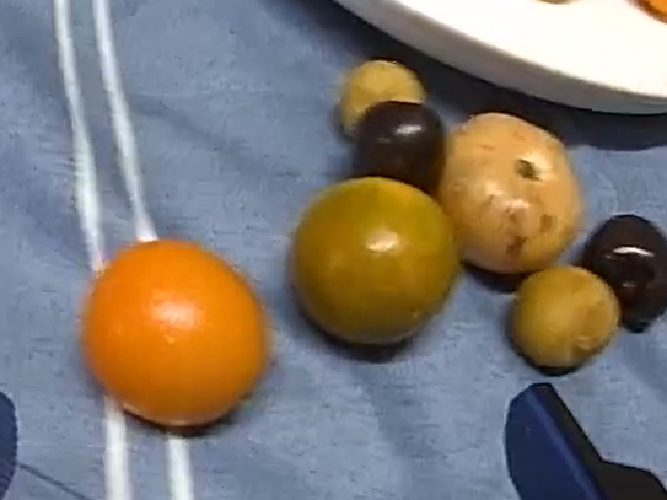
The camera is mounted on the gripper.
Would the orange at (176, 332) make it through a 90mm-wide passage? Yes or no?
Yes
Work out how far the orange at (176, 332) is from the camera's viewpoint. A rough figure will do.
Approximately 0.14m
